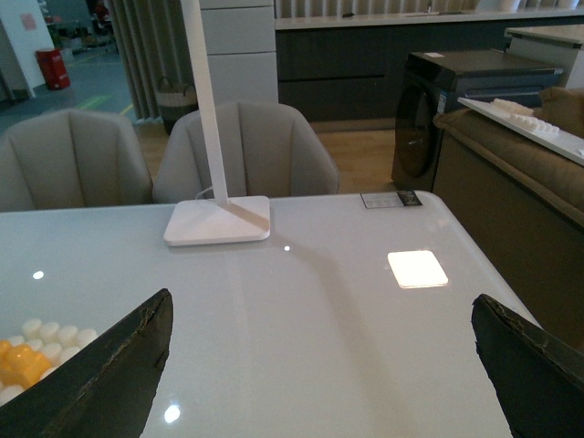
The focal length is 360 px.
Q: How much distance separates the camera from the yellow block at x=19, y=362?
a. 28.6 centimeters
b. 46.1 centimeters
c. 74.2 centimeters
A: b
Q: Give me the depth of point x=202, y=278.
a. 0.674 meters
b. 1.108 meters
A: a
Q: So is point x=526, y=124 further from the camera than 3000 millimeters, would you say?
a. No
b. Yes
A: a
